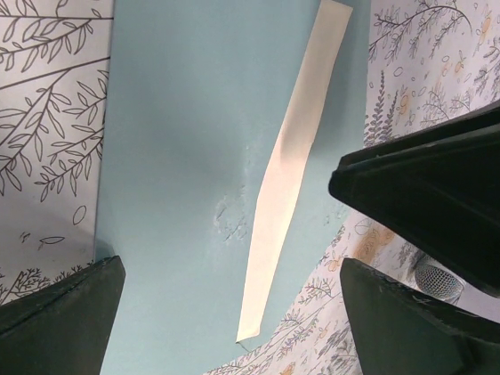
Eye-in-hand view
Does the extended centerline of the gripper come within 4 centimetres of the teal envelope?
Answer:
No
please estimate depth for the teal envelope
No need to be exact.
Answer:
14 centimetres
